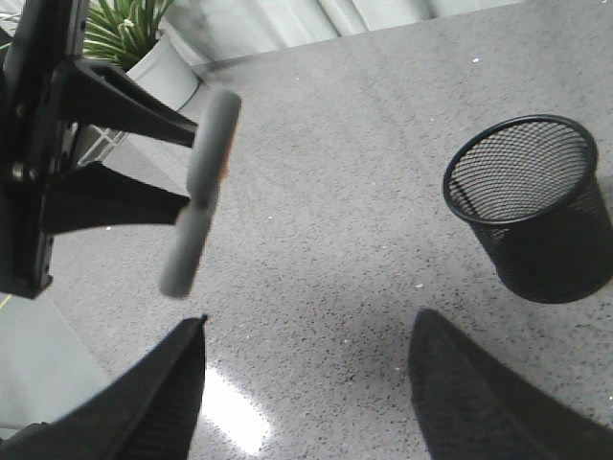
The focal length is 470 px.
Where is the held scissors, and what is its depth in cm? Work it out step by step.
Pixel: (200, 193)
Edge pixels: (174, 297), (226, 90)
Size in pixels = sqrt((226 - 174)**2 + (297 - 90)**2) = 213 px
Real size ~ 7.5 cm
Depth = focal length * real size / size in pixels = 470 * 7.5 / 213 = 16.5 cm
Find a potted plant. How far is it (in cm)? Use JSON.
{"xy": [134, 43], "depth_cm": 97.5}
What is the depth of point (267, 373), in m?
0.42
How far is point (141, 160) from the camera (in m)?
1.00
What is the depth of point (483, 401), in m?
0.07
